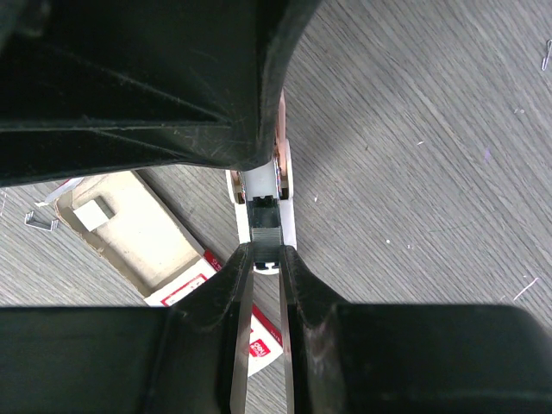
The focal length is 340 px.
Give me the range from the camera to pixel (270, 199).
14.6 cm
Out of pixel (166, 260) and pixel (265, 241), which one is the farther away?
pixel (166, 260)
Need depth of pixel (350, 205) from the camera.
16.9 cm
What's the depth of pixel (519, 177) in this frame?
16.7 cm
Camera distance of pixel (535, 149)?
16.3 cm
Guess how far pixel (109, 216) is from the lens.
16.0 cm
